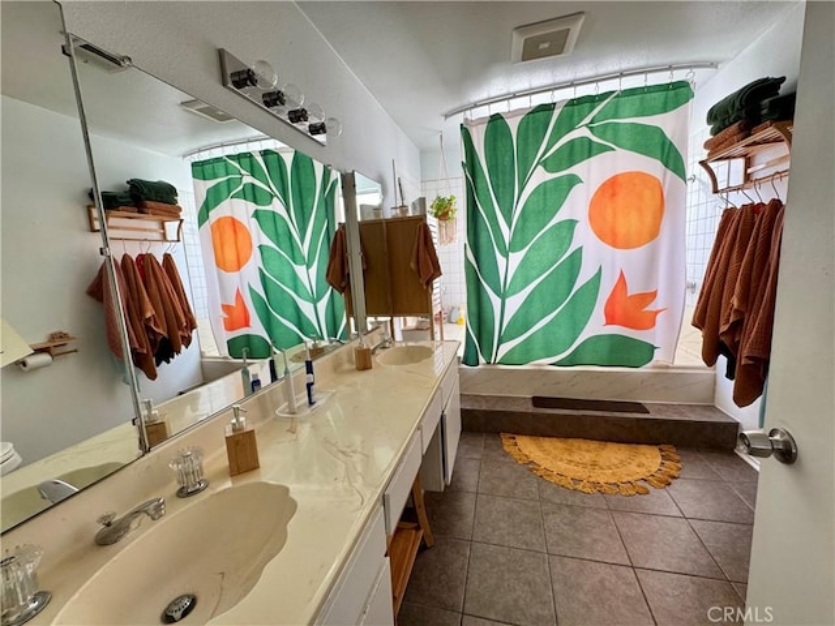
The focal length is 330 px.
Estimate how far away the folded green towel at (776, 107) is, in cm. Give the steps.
Endpoints: (760, 106), (795, 106)
Physical size ≈ 15.8 cm
Size in pixels = 795 − 760 = 35 px
Depth = focal length × physical size ÷ size in pixels = 330 × 15.8 ÷ 35 = 149.0 cm
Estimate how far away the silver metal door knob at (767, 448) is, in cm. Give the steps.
Endpoints: (738, 436), (797, 449)
Physical size ≈ 11.3 cm
Size in pixels = √((797 − 738)² + (449 − 436)²) = 60 px
Depth = focal length × physical size ÷ size in pixels = 330 × 11.3 ÷ 60 = 62.2 cm
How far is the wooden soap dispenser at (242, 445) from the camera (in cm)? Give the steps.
Endpoints: (236, 404), (245, 473)
Physical size ≈ 19.2 cm
Size in pixels = √((245 − 236)² + (473 − 404)²) = 70 px
Depth = focal length × physical size ÷ size in pixels = 330 × 19.2 ÷ 70 = 90.5 cm
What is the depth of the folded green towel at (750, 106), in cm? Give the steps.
Endpoints: (707, 124), (786, 79)
Physical size ≈ 45.0 cm
Size in pixels = √((786 − 707)² + (124 − 79)²) = 91 px
Depth = focal length × physical size ÷ size in pixels = 330 × 45.0 ÷ 91 = 163.2 cm
